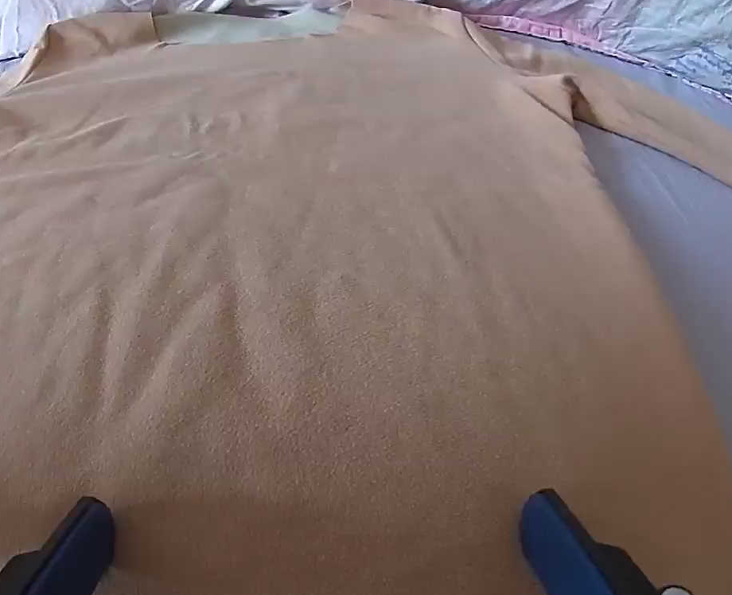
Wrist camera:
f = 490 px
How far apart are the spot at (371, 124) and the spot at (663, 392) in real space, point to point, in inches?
7.4

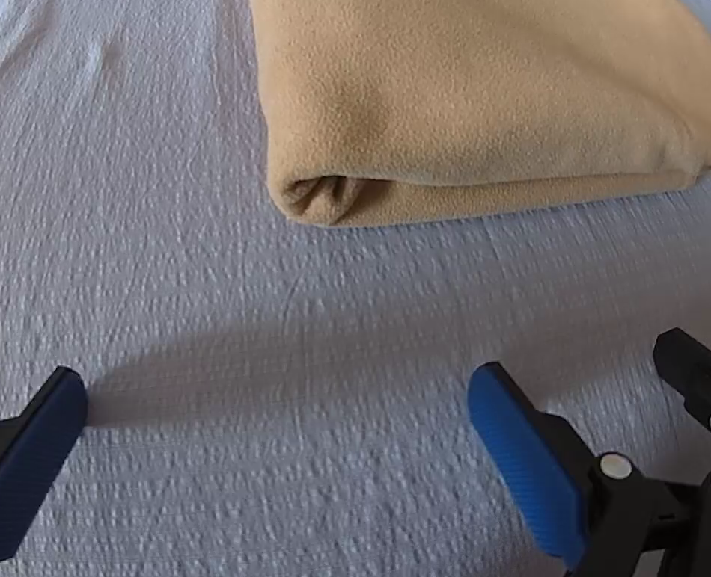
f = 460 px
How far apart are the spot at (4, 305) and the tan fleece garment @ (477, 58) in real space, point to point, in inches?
6.4

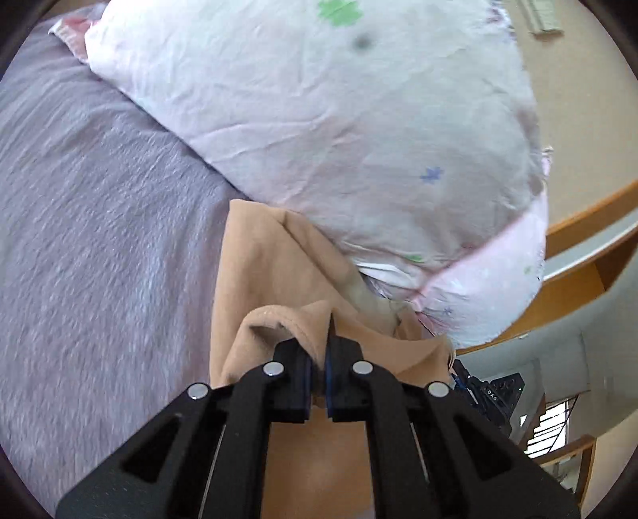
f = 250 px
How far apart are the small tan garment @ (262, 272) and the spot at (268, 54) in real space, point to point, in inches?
5.4

